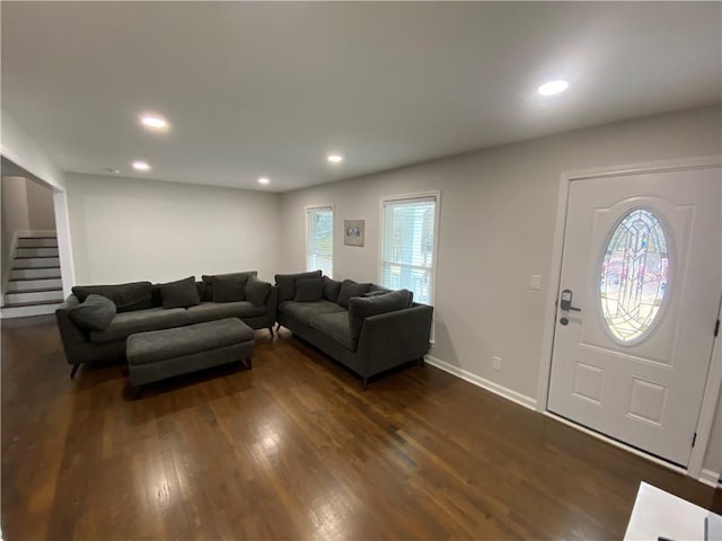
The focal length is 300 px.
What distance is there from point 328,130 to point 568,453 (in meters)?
3.08

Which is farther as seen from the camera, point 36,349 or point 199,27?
point 36,349

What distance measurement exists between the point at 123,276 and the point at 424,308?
16.9 feet

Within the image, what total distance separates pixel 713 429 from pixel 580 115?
224 centimetres

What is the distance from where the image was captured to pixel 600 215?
2262 millimetres

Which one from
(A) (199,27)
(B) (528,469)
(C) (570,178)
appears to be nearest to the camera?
(A) (199,27)

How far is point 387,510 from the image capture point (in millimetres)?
1691

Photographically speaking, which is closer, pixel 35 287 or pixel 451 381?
pixel 451 381

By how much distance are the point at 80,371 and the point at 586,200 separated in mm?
5188

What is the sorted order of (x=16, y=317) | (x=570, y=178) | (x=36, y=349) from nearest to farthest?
(x=570, y=178) < (x=36, y=349) < (x=16, y=317)

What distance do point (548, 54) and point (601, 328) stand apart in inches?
78.5

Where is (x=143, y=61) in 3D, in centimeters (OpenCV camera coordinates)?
(-110, -106, 151)

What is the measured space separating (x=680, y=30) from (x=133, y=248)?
6.59 meters

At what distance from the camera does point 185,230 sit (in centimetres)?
561

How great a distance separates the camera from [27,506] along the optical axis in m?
1.64

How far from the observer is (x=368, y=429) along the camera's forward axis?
239cm

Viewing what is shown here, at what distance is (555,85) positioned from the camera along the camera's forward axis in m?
1.67

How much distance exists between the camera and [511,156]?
9.02 feet

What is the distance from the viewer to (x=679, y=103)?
183 centimetres

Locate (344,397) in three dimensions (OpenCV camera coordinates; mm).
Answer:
(-157, 1219, 2871)

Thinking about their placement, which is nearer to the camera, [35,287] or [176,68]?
[176,68]

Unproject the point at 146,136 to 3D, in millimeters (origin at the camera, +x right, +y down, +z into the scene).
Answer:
(-1986, -1235, 2762)

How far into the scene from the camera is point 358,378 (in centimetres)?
329
